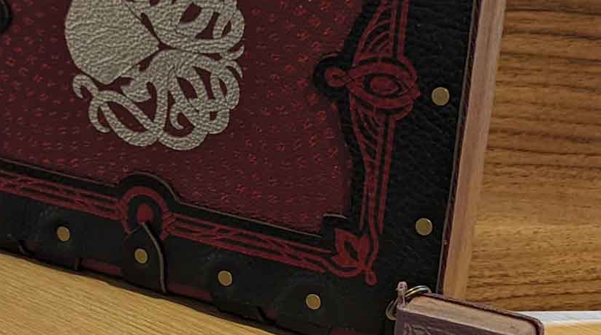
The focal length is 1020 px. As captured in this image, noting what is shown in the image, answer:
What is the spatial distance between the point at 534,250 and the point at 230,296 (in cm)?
19

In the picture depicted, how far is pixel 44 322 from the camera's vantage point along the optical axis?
0.63 m

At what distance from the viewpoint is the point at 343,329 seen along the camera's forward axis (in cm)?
60

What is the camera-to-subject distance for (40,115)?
0.67 meters

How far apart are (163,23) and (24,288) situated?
20 centimetres

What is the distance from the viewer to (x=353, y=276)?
582 mm

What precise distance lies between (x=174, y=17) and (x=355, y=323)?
0.21 m

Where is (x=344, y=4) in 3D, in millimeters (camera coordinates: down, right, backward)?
(-88, 24, -547)

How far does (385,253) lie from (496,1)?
152 mm

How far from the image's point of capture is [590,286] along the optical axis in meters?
0.62

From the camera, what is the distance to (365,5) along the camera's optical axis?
0.54m

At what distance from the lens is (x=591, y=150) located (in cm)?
59

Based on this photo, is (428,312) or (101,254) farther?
(101,254)

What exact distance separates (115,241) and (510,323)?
0.29m

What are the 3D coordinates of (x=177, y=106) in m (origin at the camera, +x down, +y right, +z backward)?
(-0.04, -0.07, -0.62)

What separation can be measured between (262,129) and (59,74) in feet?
0.49

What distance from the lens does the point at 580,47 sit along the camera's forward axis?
57cm

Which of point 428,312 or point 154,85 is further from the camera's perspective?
point 154,85

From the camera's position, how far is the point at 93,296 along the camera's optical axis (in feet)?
2.17

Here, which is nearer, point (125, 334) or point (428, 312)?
point (428, 312)

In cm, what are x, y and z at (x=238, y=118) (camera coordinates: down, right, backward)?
(-3, -4, -60)
